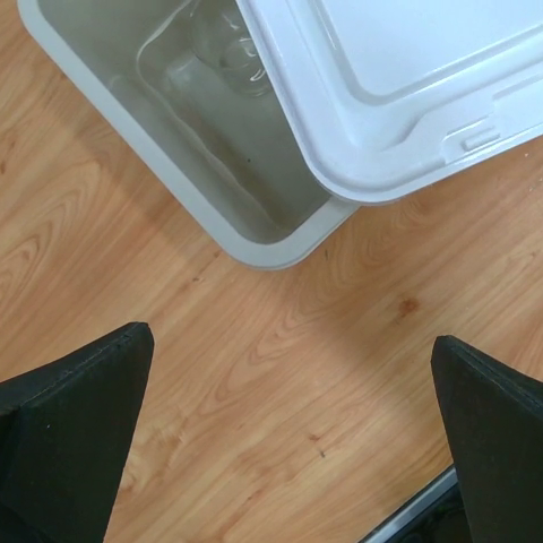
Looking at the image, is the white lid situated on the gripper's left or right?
Right.
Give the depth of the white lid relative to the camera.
~21.3 cm.
